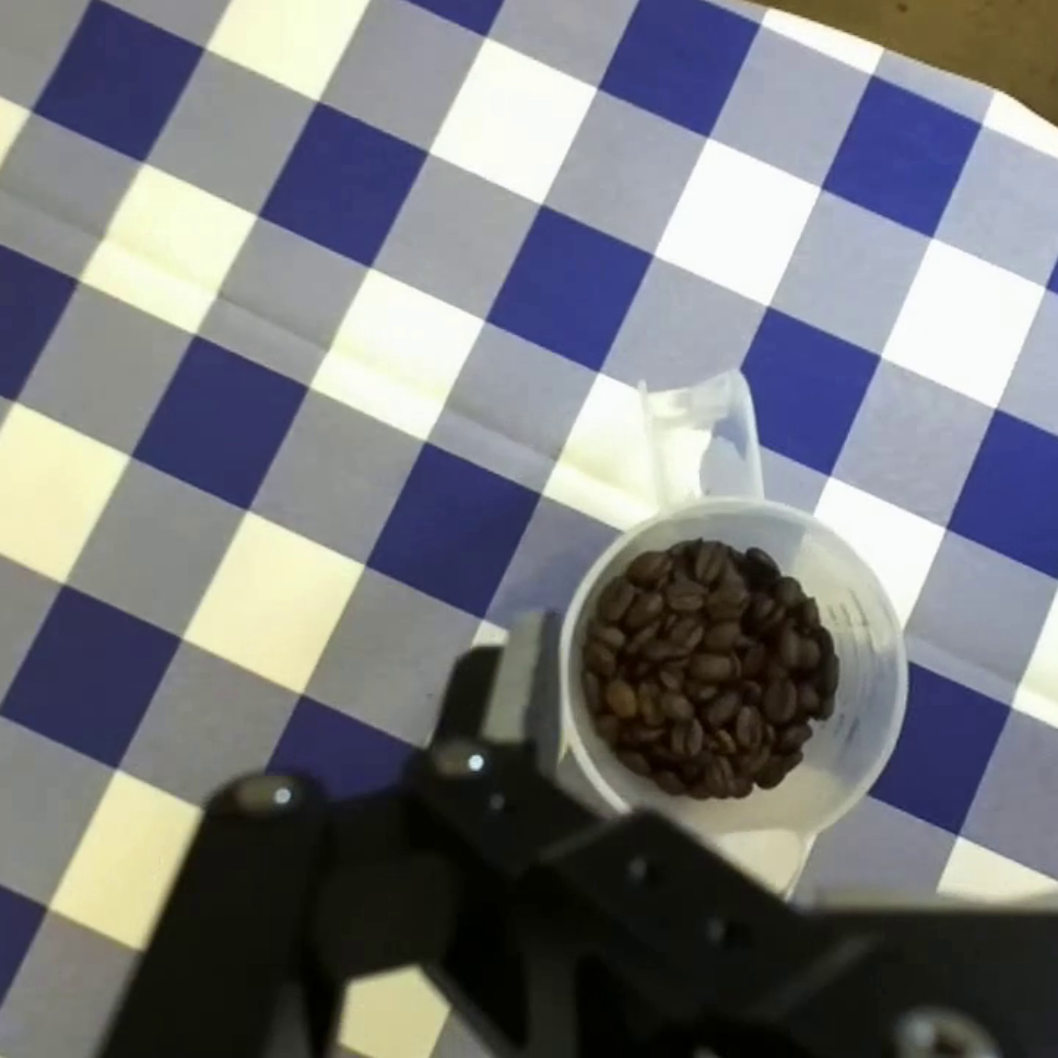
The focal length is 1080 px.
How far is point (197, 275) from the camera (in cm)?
34.3
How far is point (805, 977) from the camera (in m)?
0.079
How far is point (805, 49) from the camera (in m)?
0.361
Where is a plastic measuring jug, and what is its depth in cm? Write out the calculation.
Location: (760, 828)
Edge pixels: (587, 573), (905, 682)
Size in pixels = sqrt((905 - 587)**2 + (682 - 573)**2) = 336 px
Physical size ~ 8.6 cm
Distance = focal length * physical size / size in pixels = 1080 * 8.6 / 336 = 27.6 cm
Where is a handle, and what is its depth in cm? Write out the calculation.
Location: (701, 420)
Edge pixels: (647, 448), (756, 433)
Size in pixels = sqrt((756 - 647)**2 + (448 - 433)**2) = 110 px
Physical size ~ 3.5 cm
Distance = focal length * physical size / size in pixels = 1080 * 3.5 / 110 = 34.4 cm
